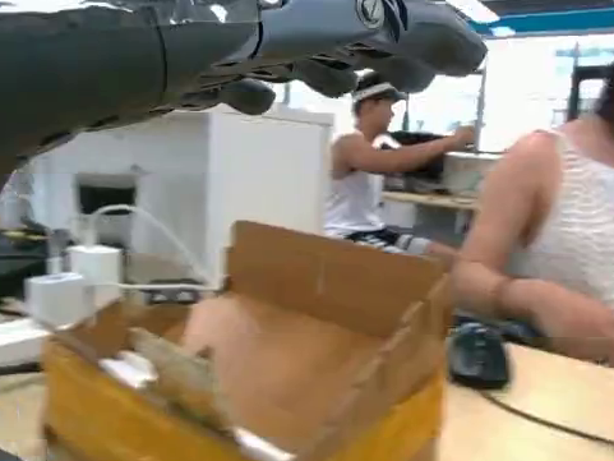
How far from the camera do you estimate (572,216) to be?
0.733 m

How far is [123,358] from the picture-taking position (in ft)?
1.287

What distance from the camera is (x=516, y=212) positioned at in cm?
76.6

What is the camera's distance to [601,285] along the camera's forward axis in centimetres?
70.6

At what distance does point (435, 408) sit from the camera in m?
0.334

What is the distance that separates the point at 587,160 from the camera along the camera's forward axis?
2.411ft

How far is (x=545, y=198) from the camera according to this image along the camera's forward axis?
2.477 ft

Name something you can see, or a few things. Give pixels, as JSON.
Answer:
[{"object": "box", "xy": [290, 393]}]
